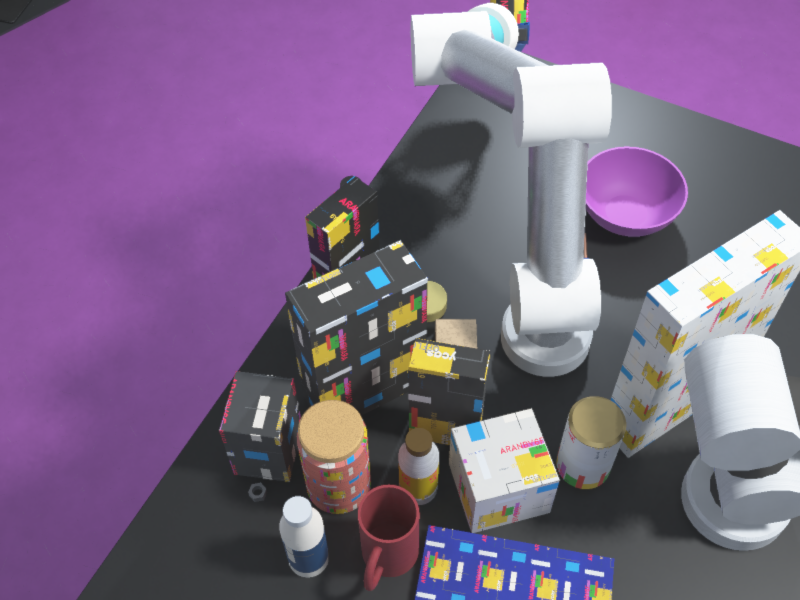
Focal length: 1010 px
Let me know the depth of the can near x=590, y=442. Roughly 113.5 cm.
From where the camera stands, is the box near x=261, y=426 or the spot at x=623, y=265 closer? The closer one is the box near x=261, y=426.
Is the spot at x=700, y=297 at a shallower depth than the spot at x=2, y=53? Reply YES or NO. YES
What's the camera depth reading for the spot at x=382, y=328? It's 115.4 cm away.
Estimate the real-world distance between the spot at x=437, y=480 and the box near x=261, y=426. Around 22.2 cm.
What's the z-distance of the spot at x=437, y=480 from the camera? Around 120.5 cm.
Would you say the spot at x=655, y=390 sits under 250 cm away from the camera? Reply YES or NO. YES
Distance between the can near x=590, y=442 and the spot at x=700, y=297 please It comes to 21.7 cm.
